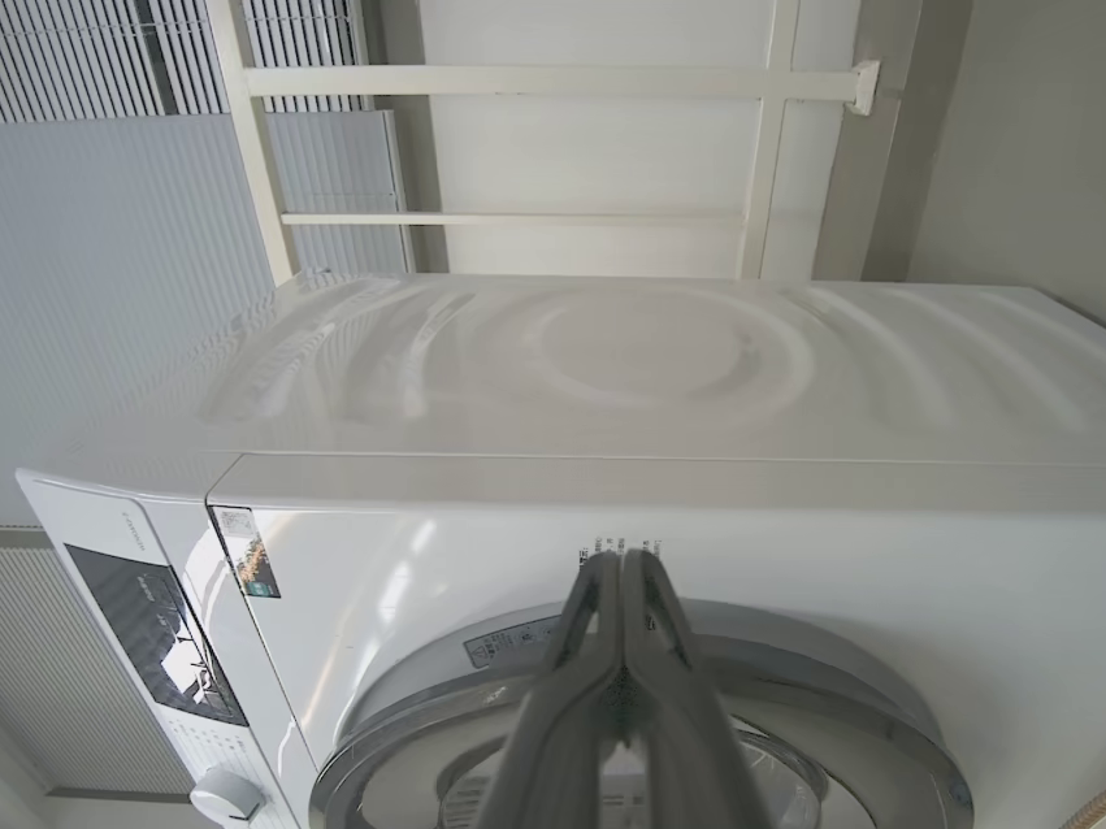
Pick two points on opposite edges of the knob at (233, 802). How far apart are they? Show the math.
True size: about 4.7 cm
Opposite edges: (200, 780), (253, 815)
Size in pixels = sqrt((253 - 200)^2 + (815 - 780)^2) = 64 px
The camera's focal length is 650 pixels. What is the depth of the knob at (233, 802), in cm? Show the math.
Depth = focal length * true size / size in pixels = 650 * 4.7 / 64 = 47.7 cm
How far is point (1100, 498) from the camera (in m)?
0.318
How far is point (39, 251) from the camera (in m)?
1.134
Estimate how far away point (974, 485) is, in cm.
32.7
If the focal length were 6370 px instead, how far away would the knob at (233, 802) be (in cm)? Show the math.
Depth = focal length * true size / size in pixels = 6370 * 4.7 / 64 = 467.8 cm
